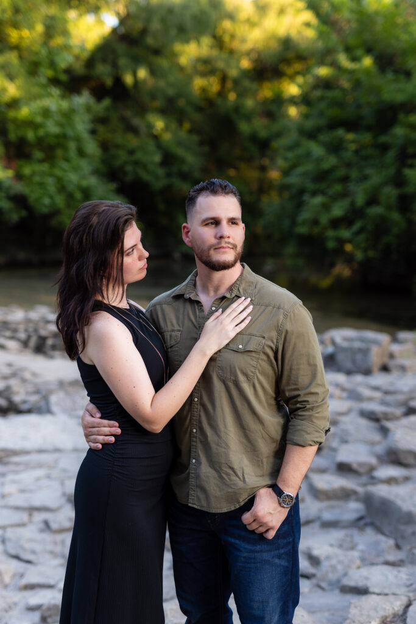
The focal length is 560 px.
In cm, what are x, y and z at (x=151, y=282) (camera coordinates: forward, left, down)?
(2198, 220, -116)

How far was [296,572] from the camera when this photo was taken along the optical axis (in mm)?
2277

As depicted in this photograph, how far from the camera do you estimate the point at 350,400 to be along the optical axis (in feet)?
23.4

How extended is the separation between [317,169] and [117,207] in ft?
51.2

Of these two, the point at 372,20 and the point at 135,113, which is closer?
the point at 372,20

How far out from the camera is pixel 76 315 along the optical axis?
223 centimetres

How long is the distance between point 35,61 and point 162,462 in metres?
22.4

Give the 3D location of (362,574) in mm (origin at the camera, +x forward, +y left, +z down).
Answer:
(3383, -935, 1588)

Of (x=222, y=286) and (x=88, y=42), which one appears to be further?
(x=88, y=42)

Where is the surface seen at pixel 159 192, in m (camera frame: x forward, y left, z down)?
(32.31, 2.78, -6.87)

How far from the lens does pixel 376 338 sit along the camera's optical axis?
31.6ft

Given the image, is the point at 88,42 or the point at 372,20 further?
the point at 88,42

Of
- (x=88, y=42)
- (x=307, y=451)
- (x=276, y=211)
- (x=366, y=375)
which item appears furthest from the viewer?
(x=88, y=42)

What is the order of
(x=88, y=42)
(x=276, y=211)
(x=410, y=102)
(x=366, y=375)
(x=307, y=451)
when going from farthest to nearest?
(x=88, y=42), (x=276, y=211), (x=410, y=102), (x=366, y=375), (x=307, y=451)

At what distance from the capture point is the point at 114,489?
2.21 m

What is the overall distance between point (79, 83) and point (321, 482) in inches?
1099

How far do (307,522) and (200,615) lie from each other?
7.02 ft

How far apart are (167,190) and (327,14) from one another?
1693cm

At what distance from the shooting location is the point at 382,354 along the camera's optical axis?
30.6 ft

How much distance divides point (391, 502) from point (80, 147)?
22.3 m

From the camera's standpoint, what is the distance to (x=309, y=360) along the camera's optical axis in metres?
2.23

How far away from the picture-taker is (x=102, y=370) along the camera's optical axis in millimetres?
2172

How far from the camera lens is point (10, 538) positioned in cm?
412
